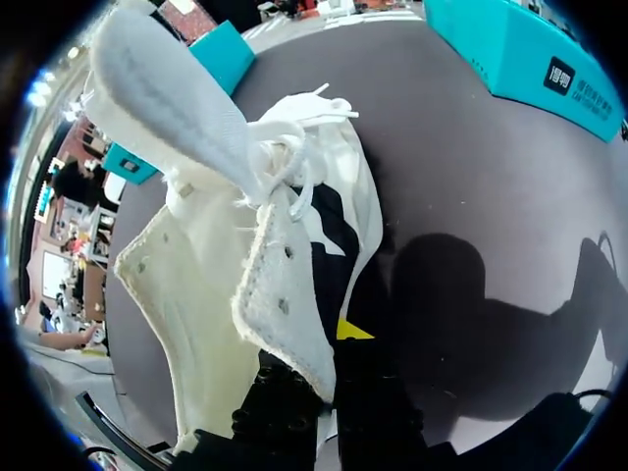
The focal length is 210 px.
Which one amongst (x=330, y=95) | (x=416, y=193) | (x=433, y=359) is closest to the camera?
(x=433, y=359)

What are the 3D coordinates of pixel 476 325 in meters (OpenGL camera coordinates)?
(0.108, -0.061, -0.113)

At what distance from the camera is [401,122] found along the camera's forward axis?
0.557 ft

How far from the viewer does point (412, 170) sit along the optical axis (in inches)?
6.14

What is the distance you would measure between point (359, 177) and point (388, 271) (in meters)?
0.070

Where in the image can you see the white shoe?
[227,245]

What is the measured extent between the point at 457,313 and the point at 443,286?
24mm

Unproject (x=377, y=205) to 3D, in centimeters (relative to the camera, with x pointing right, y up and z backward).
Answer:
(3.5, 2.6, -14.4)

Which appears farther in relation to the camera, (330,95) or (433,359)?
(330,95)

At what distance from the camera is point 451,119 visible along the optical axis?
6.05 inches

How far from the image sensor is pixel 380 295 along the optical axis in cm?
14.3

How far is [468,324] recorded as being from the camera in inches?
4.56

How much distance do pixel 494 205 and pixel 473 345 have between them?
0.365 ft

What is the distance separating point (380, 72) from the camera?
19.6 cm

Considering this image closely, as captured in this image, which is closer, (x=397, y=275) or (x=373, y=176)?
(x=397, y=275)

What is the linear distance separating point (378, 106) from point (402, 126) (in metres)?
0.040

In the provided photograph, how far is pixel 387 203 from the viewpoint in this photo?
0.157 m

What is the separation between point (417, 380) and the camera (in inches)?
4.62
